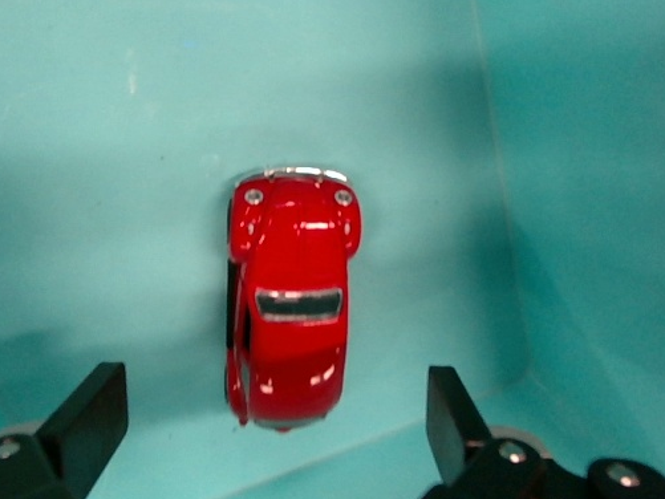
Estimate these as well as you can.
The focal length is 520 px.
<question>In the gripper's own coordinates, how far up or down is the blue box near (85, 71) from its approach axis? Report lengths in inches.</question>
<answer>It's 3.9 inches up in the gripper's frame.</answer>
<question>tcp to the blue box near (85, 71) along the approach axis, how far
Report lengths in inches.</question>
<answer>The blue box near (85, 71): 0.7 inches.</answer>
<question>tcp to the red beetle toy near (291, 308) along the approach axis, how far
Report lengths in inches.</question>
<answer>The red beetle toy near (291, 308): 0.4 inches.</answer>
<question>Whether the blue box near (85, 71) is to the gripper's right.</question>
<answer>no</answer>
